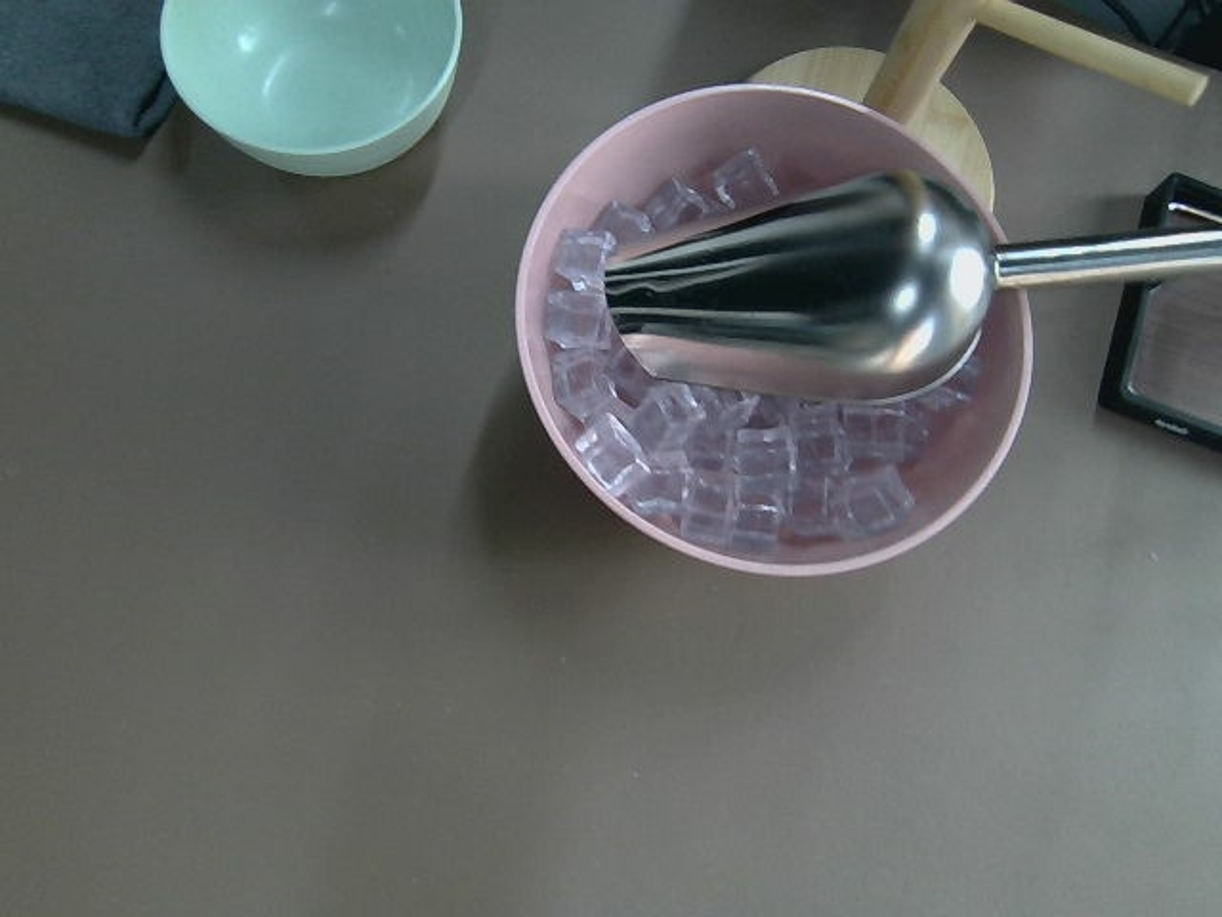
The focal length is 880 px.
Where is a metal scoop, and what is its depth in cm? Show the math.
Pixel: (850, 291)
Edge pixels: (887, 174), (945, 376)
Apparent span = sqrt((945 - 887)^2 + (376 - 174)^2) = 210 px
Actual span: about 7.9 cm
Depth = focal length * actual span / apparent span = 880 * 7.9 / 210 = 33.1 cm
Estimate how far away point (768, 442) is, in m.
0.363
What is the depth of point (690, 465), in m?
0.362
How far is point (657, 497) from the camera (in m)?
0.358
